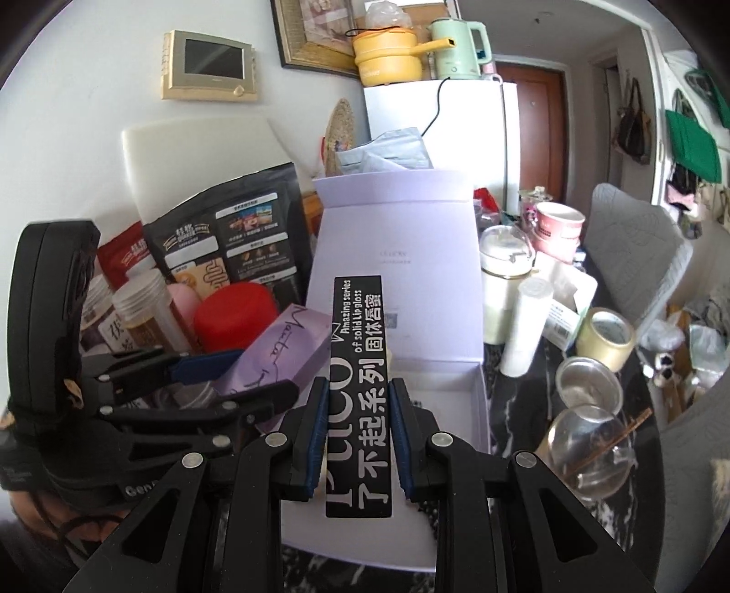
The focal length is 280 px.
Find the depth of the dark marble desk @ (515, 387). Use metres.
0.320 metres
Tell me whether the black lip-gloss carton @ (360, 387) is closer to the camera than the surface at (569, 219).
yes
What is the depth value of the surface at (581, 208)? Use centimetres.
234.5 centimetres
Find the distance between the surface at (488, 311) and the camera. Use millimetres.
345 millimetres
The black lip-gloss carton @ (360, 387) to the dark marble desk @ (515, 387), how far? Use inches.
11.8 inches
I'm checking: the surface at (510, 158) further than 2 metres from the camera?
no
